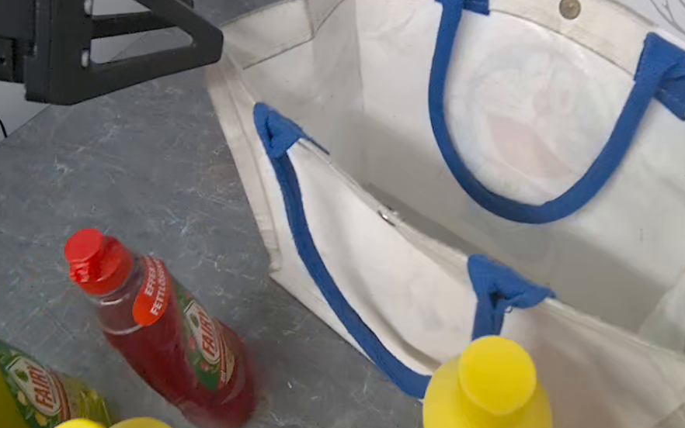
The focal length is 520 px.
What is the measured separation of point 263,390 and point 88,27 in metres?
0.300

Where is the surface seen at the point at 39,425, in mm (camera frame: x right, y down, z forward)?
(-201, 132, 356)

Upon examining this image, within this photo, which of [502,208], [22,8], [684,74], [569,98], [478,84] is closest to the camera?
[22,8]

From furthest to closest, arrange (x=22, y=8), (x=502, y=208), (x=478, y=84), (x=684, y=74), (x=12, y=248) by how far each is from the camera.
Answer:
(x=12, y=248) > (x=502, y=208) > (x=478, y=84) > (x=684, y=74) > (x=22, y=8)

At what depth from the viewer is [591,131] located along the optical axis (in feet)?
1.138

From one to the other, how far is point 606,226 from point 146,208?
453 millimetres

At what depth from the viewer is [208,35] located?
0.864ft

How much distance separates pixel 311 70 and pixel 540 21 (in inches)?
5.99

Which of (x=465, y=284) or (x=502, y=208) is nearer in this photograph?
(x=465, y=284)

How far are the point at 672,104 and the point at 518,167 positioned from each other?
0.142 m

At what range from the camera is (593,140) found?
1.144ft

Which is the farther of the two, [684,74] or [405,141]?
[405,141]

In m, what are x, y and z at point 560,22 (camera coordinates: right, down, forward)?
(0.139, -0.114, 0.328)

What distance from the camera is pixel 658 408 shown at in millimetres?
207

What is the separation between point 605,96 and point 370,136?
196 millimetres

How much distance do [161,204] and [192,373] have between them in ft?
0.895

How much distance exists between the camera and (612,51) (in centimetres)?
31.2

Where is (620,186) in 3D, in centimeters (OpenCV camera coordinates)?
(18.3, -1.7, 33.1)

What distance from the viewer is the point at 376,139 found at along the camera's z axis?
0.466m

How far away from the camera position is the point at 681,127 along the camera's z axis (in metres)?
0.282

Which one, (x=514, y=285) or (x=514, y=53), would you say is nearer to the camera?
(x=514, y=285)

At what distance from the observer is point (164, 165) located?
2.001 feet

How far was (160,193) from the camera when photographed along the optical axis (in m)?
0.585
